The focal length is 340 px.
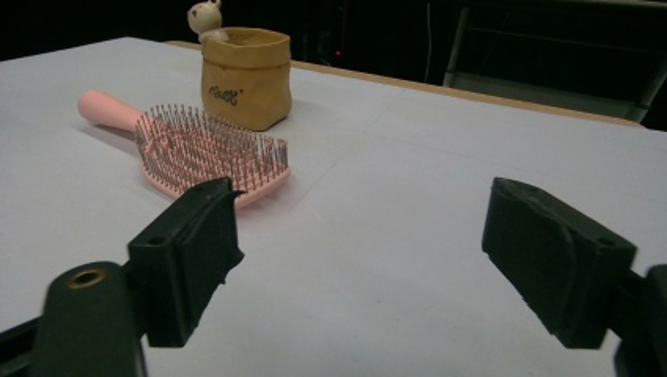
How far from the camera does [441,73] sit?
161.7 centimetres

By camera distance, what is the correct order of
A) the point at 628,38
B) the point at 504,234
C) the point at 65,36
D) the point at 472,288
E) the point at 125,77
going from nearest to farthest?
the point at 504,234 < the point at 472,288 < the point at 125,77 < the point at 65,36 < the point at 628,38

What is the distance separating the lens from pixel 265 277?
0.578 feet

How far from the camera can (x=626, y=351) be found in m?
0.063

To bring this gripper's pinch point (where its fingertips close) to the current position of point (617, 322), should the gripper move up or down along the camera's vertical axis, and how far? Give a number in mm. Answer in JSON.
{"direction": "down", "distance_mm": 19}

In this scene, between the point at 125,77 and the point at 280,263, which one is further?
the point at 125,77

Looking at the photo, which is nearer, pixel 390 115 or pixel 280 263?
pixel 280 263

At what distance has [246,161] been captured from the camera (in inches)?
9.00

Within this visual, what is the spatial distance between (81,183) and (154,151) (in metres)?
0.056

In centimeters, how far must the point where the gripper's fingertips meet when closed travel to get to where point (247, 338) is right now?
8.3

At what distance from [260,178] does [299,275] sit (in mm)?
73

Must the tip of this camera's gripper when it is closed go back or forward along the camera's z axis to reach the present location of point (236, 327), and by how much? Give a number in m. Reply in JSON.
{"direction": "forward", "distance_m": 0.040}

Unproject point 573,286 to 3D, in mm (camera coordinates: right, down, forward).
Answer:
(49, 20, 69)

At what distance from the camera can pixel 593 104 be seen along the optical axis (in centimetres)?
139.3

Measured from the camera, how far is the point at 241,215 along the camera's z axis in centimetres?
21.6

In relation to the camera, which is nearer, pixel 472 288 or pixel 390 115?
pixel 472 288

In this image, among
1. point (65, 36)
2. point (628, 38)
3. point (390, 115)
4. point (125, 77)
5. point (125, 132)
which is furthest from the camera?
point (628, 38)

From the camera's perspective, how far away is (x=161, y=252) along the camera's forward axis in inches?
2.38

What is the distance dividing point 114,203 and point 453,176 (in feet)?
0.789

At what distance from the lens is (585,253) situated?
0.217 feet

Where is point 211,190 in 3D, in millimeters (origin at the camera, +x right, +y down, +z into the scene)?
(-30, 1, 85)

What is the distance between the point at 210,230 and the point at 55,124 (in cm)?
33.3

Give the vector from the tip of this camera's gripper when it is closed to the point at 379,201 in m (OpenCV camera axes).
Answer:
(0.023, 0.003, 0.121)

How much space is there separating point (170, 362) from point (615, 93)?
1.775 m

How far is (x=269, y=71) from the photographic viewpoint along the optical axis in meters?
0.291

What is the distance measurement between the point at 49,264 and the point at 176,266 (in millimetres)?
165

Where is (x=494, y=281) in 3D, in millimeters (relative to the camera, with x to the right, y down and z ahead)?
(85, 50, 180)
